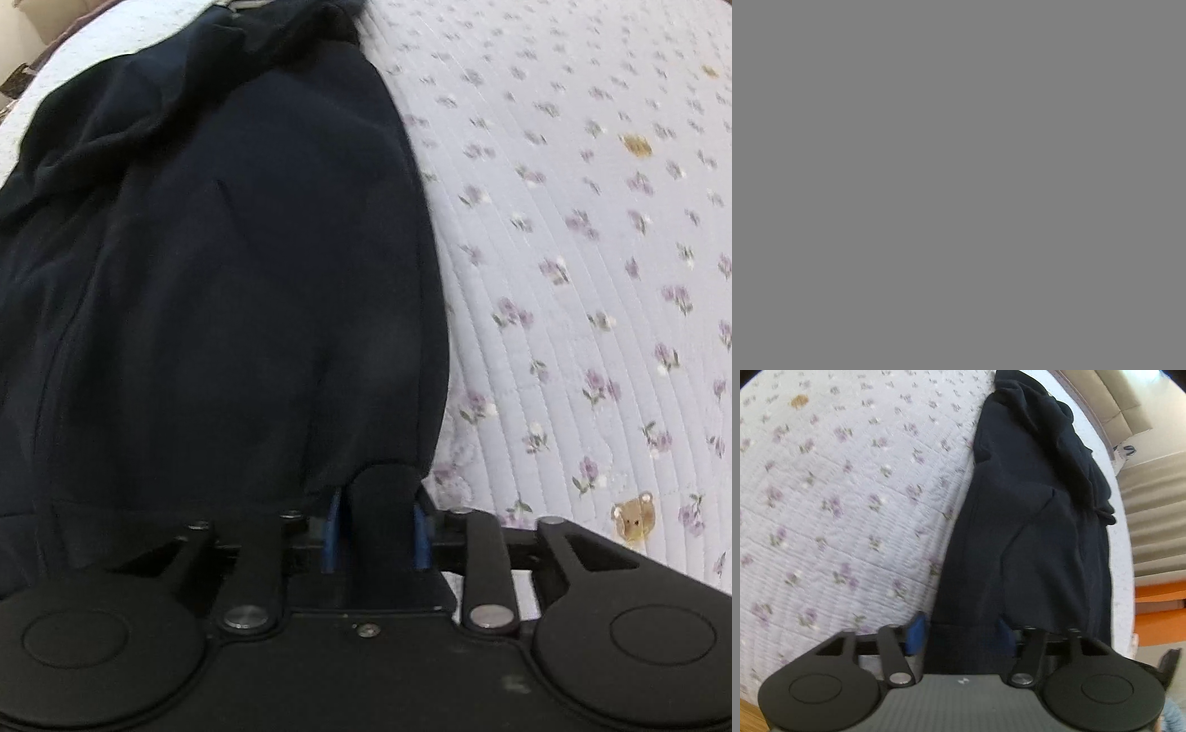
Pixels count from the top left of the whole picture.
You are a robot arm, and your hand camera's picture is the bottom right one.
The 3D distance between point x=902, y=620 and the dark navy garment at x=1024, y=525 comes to 0.150 m.
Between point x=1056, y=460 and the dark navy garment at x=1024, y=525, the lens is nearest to the dark navy garment at x=1024, y=525.
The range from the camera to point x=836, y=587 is 0.118 m.
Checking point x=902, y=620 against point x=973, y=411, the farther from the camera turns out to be point x=973, y=411.
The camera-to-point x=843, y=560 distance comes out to 0.123 m.
